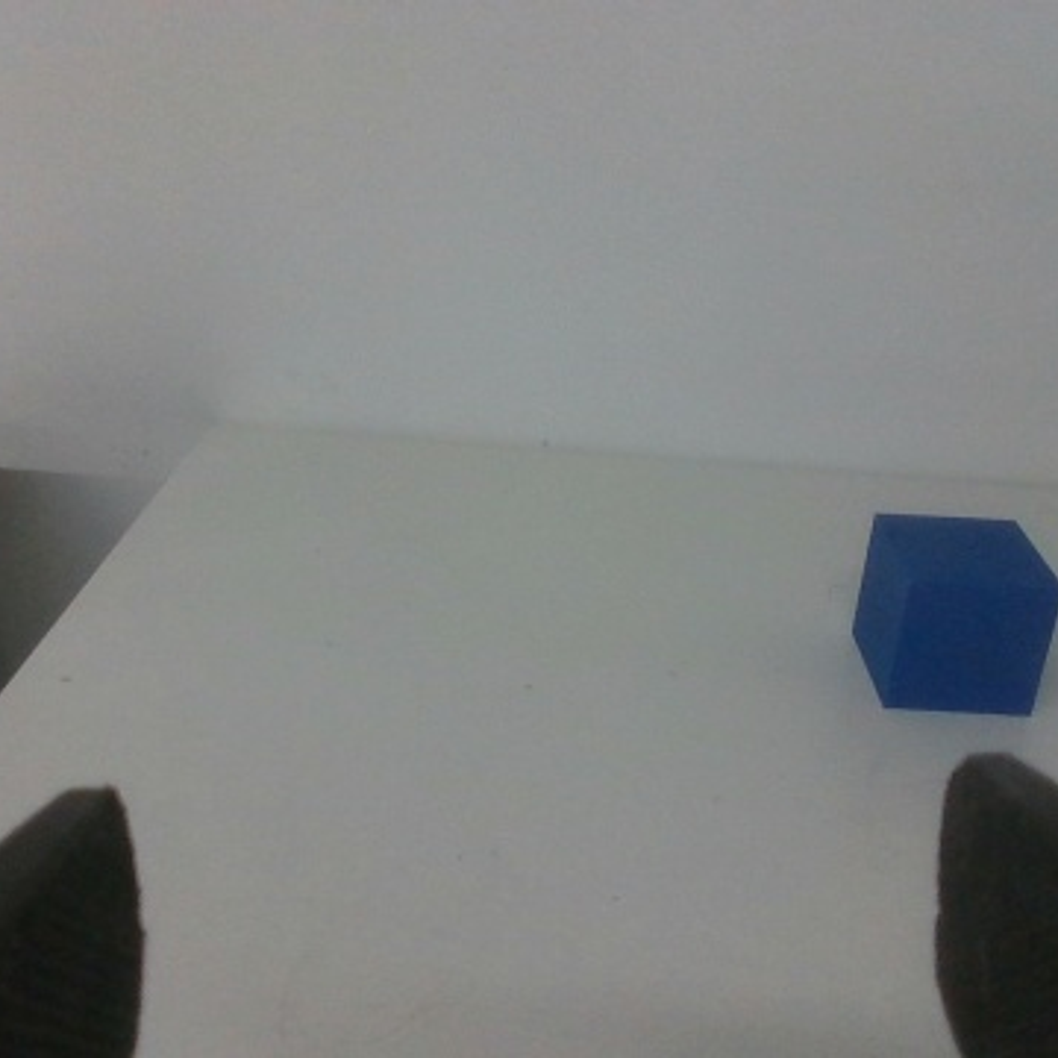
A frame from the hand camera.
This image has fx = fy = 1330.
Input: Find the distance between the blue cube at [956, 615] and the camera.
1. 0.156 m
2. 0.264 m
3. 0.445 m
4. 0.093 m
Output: 3
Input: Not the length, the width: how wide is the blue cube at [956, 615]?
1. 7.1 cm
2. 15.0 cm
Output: 1
